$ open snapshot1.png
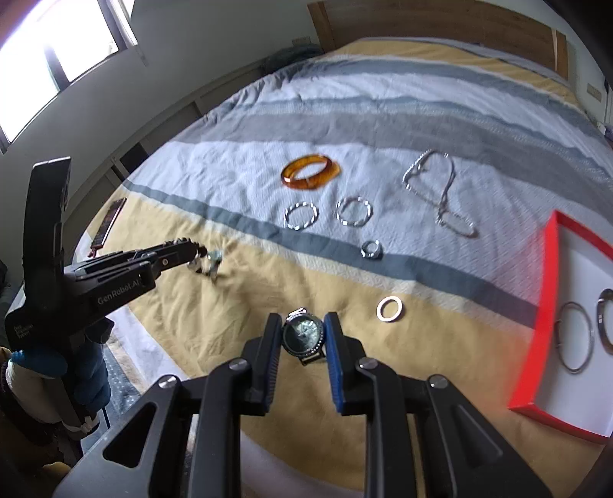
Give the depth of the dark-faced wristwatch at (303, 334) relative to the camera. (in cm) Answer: ~11.4 cm
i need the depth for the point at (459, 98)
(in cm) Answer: ~37.6 cm
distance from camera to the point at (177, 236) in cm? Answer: ~31.0 cm
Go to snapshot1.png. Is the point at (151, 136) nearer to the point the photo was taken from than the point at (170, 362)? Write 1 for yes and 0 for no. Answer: 0
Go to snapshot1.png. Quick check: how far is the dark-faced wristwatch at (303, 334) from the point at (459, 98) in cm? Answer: ~62.7 cm
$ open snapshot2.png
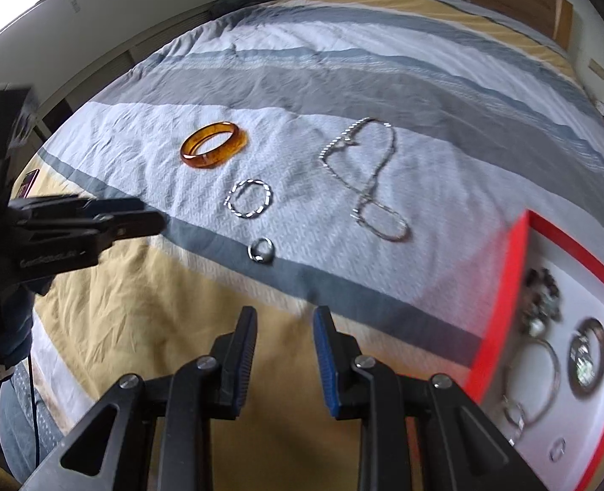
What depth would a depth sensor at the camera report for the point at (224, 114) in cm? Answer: ~30.8 cm
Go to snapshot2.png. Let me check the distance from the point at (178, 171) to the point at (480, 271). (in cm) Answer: ~30.9 cm
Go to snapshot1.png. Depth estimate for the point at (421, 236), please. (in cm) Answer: ~20.3 cm
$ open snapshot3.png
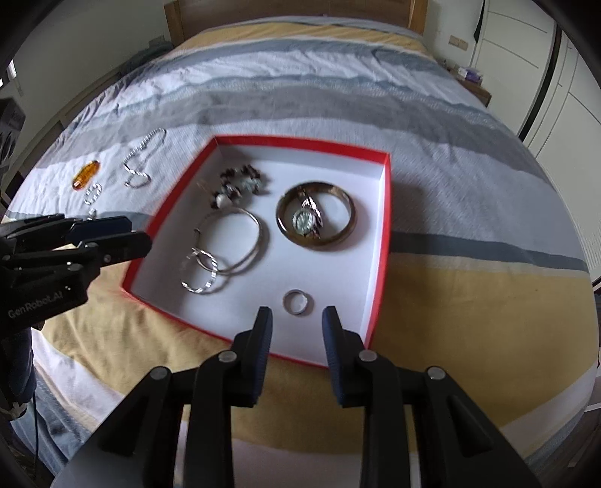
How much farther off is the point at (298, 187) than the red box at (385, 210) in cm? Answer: ~4.7 cm
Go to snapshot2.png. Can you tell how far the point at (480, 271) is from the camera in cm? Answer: ~16.7 cm
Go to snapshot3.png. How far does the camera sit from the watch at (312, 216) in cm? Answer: ~20.8 cm
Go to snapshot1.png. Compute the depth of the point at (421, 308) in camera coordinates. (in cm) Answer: ~16.5 cm
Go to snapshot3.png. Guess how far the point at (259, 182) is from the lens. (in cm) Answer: ~24.2 cm
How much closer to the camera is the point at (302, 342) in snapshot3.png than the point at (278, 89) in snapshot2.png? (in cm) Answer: 16.2 cm
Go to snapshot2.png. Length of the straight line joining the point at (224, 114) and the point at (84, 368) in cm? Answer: ~34.2 cm
